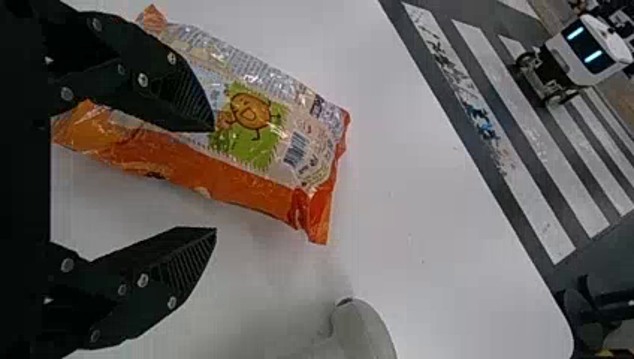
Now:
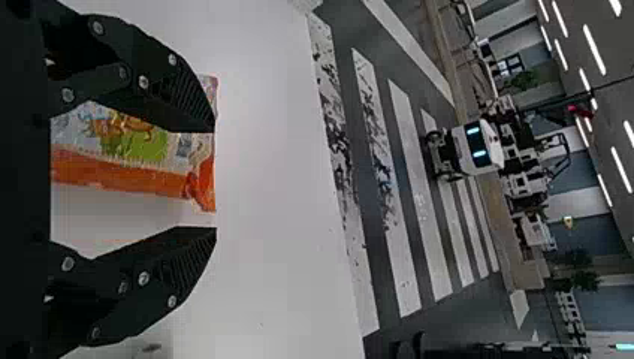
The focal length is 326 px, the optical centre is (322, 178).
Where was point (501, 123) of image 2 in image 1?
[609, 13]
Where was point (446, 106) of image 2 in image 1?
[529, 23]
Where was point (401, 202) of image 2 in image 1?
[511, 142]
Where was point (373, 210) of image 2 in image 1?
[484, 159]
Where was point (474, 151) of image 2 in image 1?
[585, 56]
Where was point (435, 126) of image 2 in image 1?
[523, 48]
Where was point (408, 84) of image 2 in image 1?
[476, 16]
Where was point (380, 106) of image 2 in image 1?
[453, 50]
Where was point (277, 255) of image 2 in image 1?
[421, 202]
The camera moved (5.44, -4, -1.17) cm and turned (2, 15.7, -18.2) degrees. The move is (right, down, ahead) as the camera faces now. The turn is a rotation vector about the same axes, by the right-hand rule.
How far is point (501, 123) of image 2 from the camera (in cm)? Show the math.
Same point in image 1: (609, 13)
Lens distortion: small
With the camera's turn undone = (609, 13) rotated by (-2, -15.7, 18.2) degrees = (504, 121)
Parallax in x = 504 - 501 = 3 px, too small to triangulate
Estimated depth ~ 805.9 cm
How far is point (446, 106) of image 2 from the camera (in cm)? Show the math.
Same point in image 1: (529, 23)
Lens distortion: small
With the camera's turn undone = (529, 23) rotated by (-2, -15.7, 18.2) degrees = (449, 105)
Parallax in x = 449 - 446 = 3 px, too small to triangulate
Estimated depth ~ 553.4 cm
